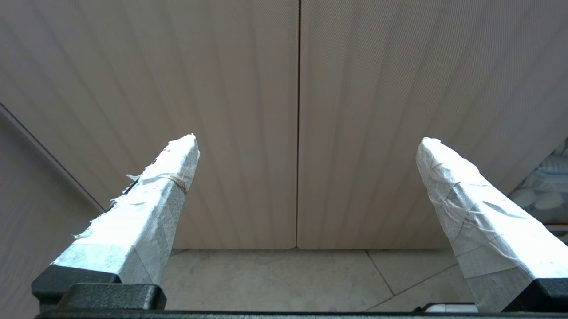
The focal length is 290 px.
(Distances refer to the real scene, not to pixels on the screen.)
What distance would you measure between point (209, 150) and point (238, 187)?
4.38 inches

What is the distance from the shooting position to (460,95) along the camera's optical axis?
389 mm

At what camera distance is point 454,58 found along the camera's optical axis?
34.6 cm

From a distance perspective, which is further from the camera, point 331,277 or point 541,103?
point 331,277

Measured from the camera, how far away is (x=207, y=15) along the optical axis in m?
0.311

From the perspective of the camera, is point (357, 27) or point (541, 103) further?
point (541, 103)

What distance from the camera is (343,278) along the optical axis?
78.1cm

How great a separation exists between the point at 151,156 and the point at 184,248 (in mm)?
430

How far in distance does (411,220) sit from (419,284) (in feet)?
0.749

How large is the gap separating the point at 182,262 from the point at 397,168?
2.092 ft

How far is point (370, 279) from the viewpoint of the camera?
776 mm

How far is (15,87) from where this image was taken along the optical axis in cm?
39.3

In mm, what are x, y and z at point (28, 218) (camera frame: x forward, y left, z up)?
(514, 459, -99)

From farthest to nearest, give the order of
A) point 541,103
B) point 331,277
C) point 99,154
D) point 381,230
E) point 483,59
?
point 331,277
point 381,230
point 99,154
point 541,103
point 483,59

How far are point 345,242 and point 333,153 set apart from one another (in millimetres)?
355

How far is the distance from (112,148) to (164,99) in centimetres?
15.9

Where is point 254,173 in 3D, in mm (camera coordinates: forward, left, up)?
(523, 54, -18)

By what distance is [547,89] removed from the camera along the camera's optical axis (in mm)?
380

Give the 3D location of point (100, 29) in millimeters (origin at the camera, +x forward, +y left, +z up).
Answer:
(327, 209, 152)

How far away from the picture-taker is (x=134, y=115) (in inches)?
16.65

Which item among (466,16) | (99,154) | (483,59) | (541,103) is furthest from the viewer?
(99,154)

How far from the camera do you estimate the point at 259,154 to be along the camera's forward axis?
484mm

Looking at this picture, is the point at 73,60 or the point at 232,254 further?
the point at 232,254
